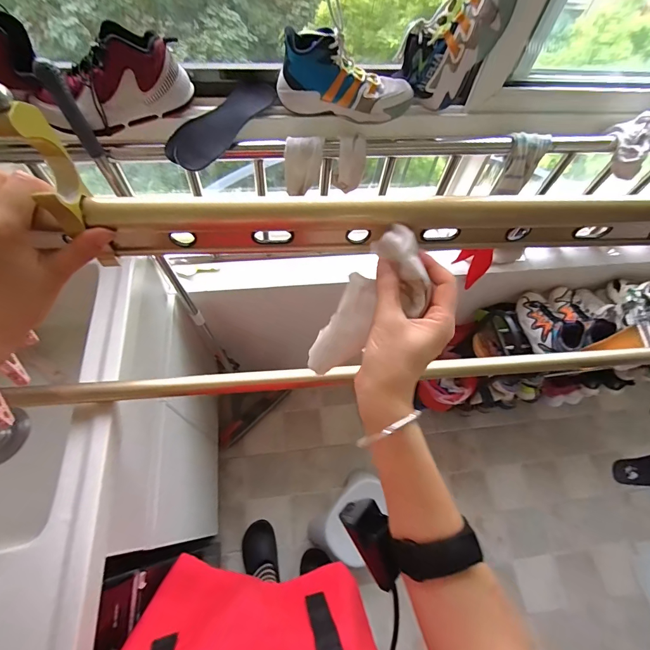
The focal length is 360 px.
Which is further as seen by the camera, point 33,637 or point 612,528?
point 612,528

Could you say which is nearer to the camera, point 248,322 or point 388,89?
point 388,89

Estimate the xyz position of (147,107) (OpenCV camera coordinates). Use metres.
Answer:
(-0.295, -0.362, 0.595)

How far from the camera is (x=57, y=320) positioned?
675 mm

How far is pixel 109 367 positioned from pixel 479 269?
91.6cm

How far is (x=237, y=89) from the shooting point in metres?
0.672

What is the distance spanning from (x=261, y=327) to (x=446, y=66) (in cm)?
82.9

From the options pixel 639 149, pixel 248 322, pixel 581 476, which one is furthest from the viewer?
pixel 581 476

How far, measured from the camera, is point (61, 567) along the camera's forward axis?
1.420 ft

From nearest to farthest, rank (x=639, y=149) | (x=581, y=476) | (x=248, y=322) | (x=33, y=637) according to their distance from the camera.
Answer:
(x=33, y=637) < (x=639, y=149) < (x=248, y=322) < (x=581, y=476)

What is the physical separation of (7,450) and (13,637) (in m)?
0.390

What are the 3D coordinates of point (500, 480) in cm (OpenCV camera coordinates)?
(66.1, 58.7, 135.0)

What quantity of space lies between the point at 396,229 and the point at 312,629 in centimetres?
53.9

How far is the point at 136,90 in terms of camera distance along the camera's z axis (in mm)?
574

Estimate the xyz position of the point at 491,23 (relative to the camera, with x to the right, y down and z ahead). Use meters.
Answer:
(0.264, -0.477, 0.567)

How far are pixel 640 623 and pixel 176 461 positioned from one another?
1.550 metres

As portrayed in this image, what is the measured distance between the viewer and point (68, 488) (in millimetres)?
472

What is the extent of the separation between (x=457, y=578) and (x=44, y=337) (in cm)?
76.2

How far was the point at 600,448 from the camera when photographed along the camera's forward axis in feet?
4.676

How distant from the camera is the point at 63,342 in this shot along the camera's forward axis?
71.2 centimetres

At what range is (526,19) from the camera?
0.602 metres

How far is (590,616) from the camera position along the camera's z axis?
48.62 inches

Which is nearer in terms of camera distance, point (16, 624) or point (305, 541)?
point (16, 624)
